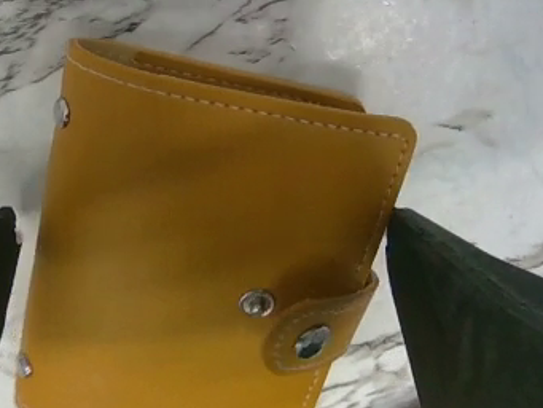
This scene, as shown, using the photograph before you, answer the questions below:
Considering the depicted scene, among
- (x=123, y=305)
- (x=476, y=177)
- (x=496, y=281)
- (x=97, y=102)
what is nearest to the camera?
(x=496, y=281)

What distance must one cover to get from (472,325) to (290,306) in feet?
0.181

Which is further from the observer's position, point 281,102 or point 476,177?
point 476,177

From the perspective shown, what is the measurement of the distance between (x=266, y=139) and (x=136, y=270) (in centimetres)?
4.3

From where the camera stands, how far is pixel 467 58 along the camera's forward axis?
0.156 m

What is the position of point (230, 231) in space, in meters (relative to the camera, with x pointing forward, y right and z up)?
(0.138, -0.009, -0.006)

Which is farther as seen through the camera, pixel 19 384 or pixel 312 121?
pixel 19 384

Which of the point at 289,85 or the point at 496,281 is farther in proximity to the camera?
the point at 289,85

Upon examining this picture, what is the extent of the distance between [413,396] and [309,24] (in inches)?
5.00

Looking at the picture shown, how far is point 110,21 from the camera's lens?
5.38 inches

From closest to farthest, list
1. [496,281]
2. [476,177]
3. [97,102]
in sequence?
[496,281] → [97,102] → [476,177]

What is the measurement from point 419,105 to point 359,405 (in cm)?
10.1

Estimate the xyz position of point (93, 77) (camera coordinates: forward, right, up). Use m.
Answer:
(0.122, -0.036, 0.025)

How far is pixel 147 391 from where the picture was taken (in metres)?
0.160

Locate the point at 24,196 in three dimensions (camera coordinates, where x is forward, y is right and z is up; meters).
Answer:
(0.154, -0.062, 0.002)

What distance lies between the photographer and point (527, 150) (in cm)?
17.2

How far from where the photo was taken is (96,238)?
13.8 centimetres

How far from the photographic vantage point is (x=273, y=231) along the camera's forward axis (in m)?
0.140

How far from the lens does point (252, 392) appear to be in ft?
0.543

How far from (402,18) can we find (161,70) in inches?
2.32

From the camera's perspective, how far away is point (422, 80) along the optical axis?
0.515 feet

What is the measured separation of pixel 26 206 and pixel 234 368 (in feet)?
0.219

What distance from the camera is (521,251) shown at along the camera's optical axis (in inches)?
7.41
